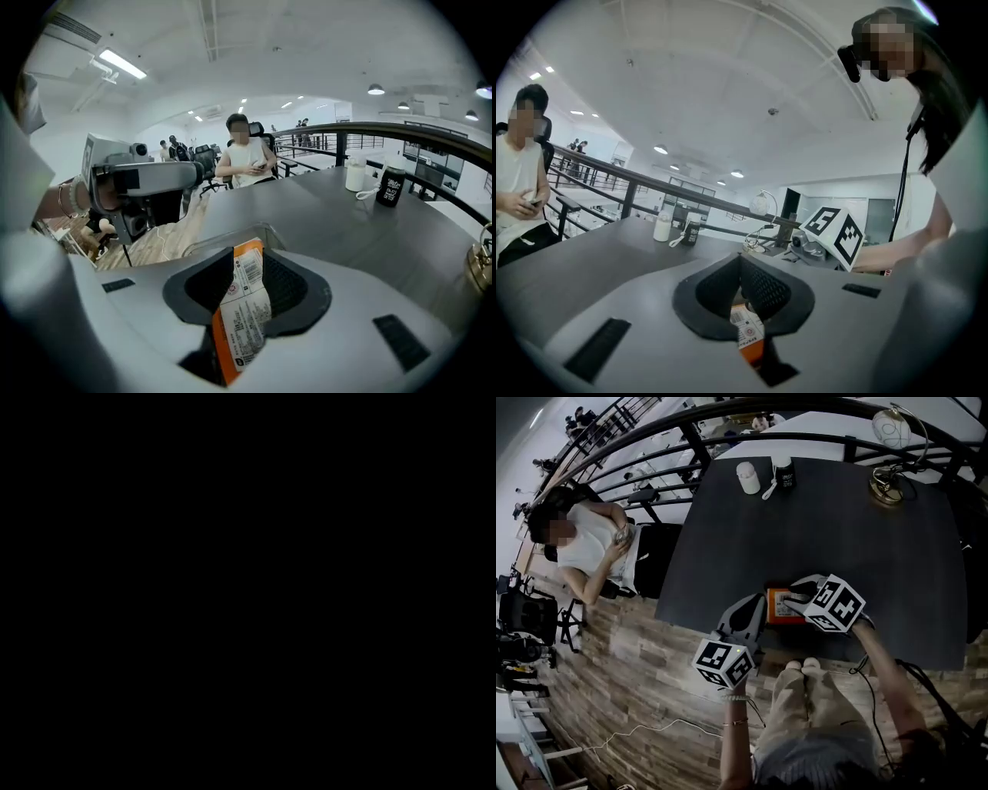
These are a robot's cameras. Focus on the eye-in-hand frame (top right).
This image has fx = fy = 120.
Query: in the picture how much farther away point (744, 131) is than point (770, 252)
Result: 2.69 metres
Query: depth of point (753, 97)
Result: 2.29 metres
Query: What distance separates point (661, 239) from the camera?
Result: 0.44 metres
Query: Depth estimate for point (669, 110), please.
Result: 2.85 metres
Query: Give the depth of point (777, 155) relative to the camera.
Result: 4.10 metres
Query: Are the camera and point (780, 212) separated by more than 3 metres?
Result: yes
